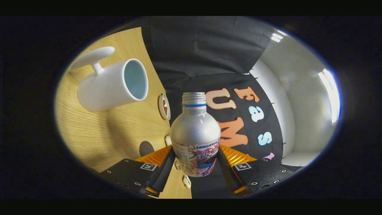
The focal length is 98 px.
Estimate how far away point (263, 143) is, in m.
0.781
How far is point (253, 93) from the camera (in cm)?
95.6
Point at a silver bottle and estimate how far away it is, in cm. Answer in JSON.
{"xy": [195, 131], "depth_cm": 9.9}
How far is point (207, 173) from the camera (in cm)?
12.7
